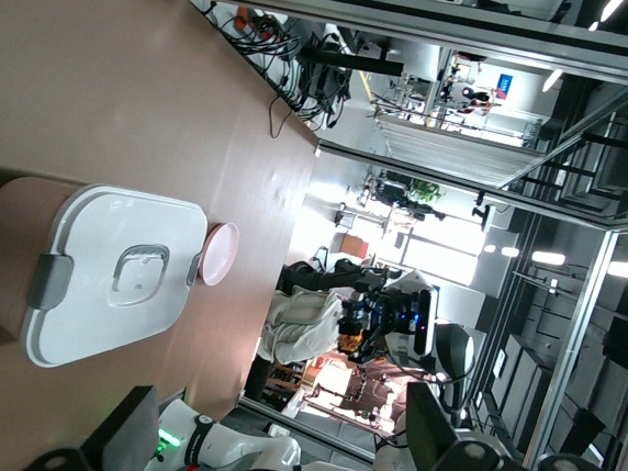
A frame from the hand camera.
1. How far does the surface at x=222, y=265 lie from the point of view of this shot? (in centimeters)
121 cm
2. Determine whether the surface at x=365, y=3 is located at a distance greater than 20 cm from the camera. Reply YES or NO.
YES
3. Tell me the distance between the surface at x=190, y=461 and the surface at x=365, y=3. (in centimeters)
113 cm
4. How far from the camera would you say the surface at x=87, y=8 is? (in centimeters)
58 cm
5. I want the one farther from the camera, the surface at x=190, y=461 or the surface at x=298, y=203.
The surface at x=298, y=203
